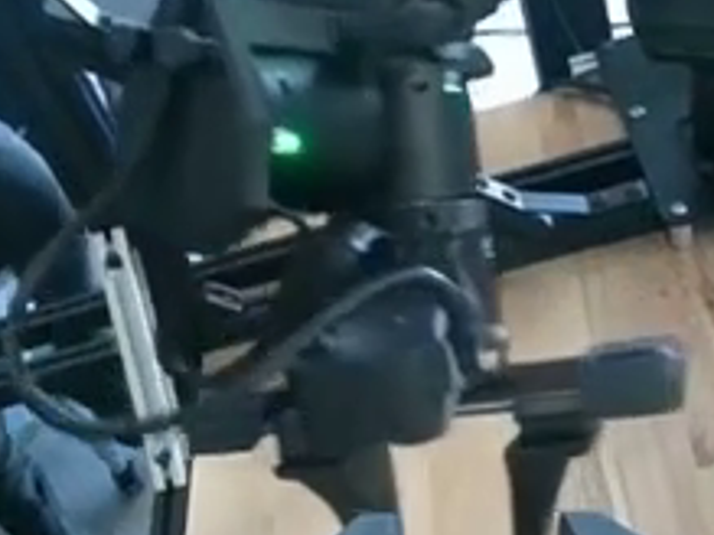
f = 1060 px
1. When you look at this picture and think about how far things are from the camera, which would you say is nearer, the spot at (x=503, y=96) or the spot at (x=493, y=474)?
the spot at (x=493, y=474)
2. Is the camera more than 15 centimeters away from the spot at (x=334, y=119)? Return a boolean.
true
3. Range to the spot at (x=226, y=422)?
approx. 37.7 centimeters
